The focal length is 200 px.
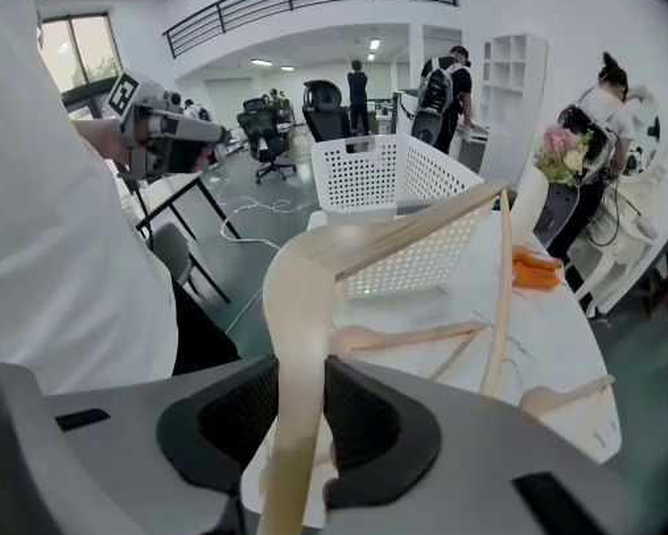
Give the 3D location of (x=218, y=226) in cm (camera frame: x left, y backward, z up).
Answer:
(129.9, -199.2, 46.5)

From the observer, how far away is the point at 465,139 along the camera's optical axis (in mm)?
2046

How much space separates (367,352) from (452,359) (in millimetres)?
143

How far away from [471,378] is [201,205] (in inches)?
125.78

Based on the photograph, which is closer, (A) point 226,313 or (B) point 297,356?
(B) point 297,356

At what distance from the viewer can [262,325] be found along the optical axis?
3.843 feet

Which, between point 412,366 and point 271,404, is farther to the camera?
point 412,366

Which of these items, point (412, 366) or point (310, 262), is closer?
point (310, 262)

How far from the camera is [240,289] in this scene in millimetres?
1374

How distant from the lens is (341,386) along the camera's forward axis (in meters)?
0.092

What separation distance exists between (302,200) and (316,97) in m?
1.331

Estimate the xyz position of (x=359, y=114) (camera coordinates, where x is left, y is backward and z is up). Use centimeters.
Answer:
(-58.1, -327.6, 291.7)

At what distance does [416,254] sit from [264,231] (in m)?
1.774

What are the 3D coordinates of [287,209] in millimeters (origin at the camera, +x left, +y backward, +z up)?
(511, -2110, 647)

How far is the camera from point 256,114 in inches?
75.47

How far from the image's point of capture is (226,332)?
1135 millimetres

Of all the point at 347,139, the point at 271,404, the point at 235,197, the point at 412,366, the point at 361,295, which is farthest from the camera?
the point at 235,197

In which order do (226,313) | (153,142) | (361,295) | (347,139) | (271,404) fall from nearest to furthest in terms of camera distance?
(271,404) → (153,142) → (361,295) → (347,139) → (226,313)

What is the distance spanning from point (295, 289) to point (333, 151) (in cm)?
47.5

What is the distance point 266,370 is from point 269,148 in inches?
113.56

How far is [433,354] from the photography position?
1.016 feet

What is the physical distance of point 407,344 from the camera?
0.326 metres

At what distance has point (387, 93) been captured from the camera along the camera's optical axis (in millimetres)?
3318
